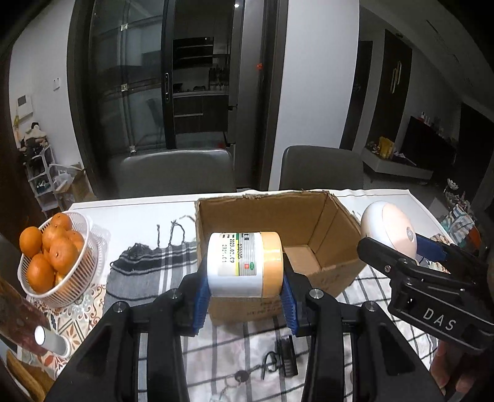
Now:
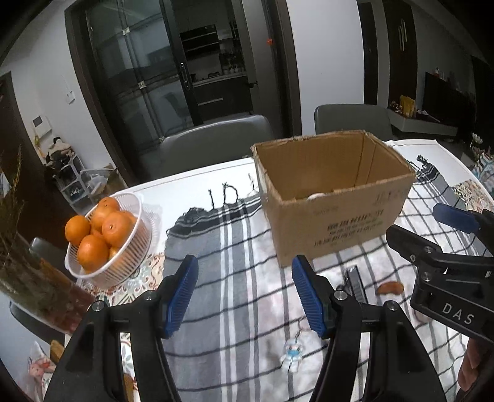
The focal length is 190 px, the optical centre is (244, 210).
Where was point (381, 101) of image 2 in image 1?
[359, 141]
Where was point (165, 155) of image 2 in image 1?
[124, 175]
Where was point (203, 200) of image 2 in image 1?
[149, 235]
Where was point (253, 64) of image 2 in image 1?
[238, 86]
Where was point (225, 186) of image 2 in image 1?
[174, 223]
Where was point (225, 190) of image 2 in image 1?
[173, 229]
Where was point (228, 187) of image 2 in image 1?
[176, 225]
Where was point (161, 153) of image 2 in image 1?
[121, 172]
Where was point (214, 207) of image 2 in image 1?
[158, 246]
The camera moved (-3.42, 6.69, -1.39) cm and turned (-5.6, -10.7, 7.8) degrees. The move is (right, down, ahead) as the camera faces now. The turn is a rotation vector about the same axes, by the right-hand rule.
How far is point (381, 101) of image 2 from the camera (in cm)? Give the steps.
In image 1: (359, 141)
Lens distortion: too large to triangulate
Estimated depth ≈ 191.3 cm
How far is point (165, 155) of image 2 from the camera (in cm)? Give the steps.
In image 1: (124, 175)
Lens distortion: too large to triangulate
Estimated depth ≈ 56.1 cm
